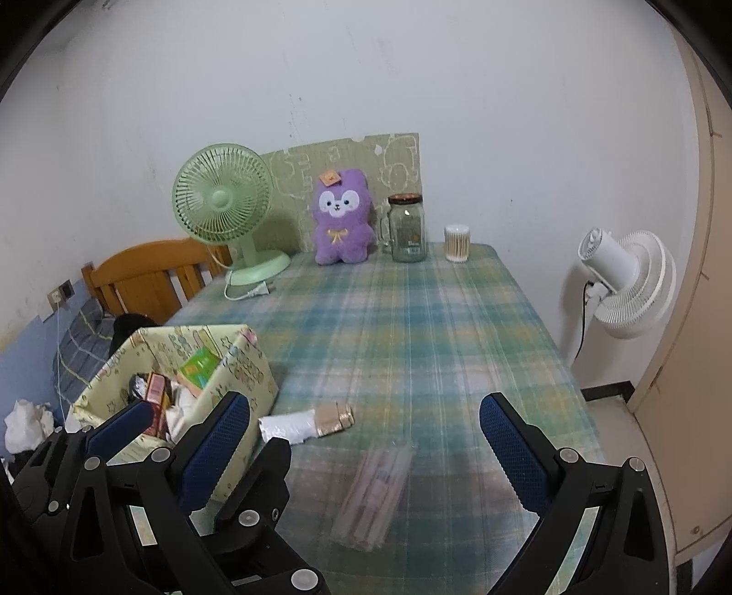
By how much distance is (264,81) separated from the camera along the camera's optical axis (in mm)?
483

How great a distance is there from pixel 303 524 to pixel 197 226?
55.0 centimetres

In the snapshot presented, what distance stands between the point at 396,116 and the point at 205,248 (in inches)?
24.90

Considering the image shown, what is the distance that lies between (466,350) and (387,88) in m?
0.580

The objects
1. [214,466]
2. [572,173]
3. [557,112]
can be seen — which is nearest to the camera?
[214,466]

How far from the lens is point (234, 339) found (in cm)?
24.9

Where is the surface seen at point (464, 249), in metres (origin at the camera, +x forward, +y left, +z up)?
(0.558, -0.211, 0.137)

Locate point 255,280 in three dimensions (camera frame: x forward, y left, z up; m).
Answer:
(0.610, 0.248, 0.078)

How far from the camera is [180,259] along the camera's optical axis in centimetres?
75.6

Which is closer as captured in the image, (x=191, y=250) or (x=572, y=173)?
(x=572, y=173)

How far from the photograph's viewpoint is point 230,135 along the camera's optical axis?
1.862 ft

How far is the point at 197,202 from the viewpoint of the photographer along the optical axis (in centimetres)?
45.9

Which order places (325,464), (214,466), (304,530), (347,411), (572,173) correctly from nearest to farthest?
1. (214,466)
2. (304,530)
3. (325,464)
4. (347,411)
5. (572,173)

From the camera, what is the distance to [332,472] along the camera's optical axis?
0.742 feet

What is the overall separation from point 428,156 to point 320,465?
0.634 m

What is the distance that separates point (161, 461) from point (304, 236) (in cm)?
70.5

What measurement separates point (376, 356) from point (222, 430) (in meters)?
0.278

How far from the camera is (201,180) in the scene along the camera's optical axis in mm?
441

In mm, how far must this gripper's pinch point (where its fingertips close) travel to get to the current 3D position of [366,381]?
196

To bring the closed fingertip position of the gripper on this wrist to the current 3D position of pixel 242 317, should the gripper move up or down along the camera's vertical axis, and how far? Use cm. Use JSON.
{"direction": "up", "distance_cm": 3.2}

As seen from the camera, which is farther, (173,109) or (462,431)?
(173,109)

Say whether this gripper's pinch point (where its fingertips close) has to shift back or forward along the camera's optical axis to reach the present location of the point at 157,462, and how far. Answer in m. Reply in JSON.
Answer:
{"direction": "back", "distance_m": 0.071}

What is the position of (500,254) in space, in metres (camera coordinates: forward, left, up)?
(0.666, -0.358, 0.159)

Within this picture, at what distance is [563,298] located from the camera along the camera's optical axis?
698mm

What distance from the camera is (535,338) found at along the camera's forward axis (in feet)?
1.111

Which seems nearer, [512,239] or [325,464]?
[325,464]

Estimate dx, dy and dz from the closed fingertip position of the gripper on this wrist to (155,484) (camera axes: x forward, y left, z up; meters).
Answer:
(-0.079, 0.057, -0.009)
